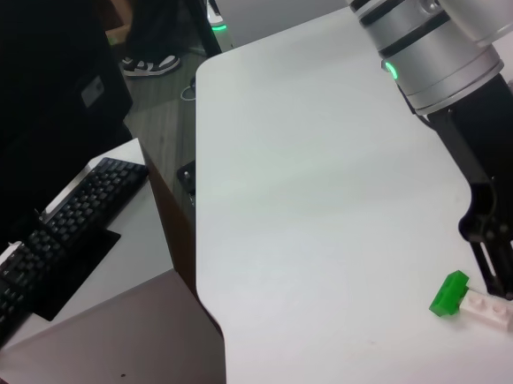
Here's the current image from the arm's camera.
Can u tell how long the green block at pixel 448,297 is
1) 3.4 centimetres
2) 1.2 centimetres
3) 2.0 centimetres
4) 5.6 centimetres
1)
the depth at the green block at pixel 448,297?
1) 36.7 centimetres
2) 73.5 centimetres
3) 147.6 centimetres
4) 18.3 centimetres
1)
